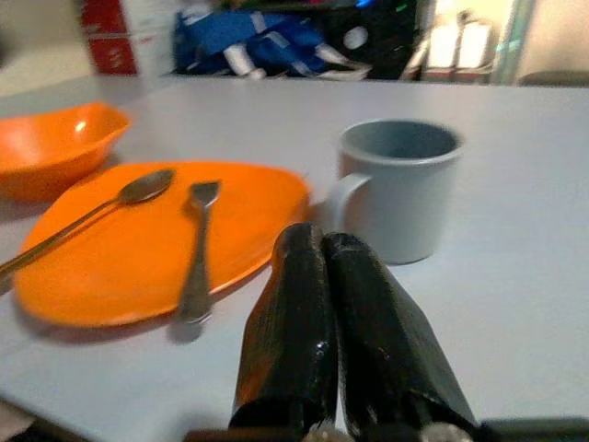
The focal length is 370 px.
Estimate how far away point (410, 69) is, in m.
1.016
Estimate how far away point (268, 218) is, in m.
0.300
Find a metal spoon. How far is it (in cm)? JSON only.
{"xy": [195, 304], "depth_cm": 21.4}
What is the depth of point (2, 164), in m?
0.398
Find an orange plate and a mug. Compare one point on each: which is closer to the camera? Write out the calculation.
Orange plate: at (117, 272), depth ≈ 26.1 cm
Mug: at (389, 198), depth ≈ 23.0 cm
Depths: 23.0 < 26.1
Closer to the camera: mug
